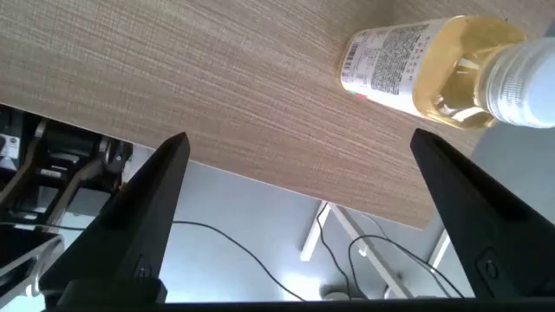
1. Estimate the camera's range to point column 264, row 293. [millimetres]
Roughly 1231 millimetres
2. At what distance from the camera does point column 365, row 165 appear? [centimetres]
Roughly 31.4 centimetres
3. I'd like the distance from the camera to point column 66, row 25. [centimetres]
Roughly 22.1 centimetres
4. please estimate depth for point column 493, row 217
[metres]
Roughly 0.076 metres
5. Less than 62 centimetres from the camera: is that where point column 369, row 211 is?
Yes
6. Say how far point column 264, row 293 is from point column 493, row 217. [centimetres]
Roughly 130.1 centimetres
